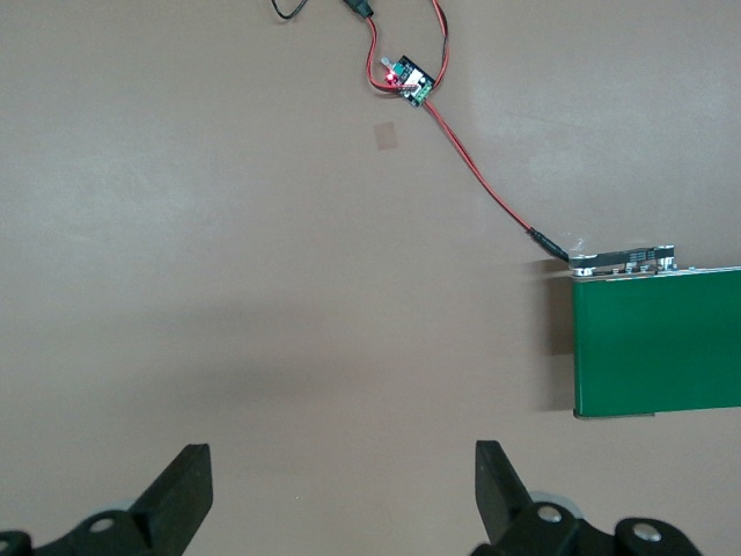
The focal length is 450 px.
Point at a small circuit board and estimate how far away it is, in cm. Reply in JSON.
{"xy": [405, 72], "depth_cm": 50.1}
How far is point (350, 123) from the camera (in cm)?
51.9
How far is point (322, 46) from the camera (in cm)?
50.9
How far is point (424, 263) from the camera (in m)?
0.54
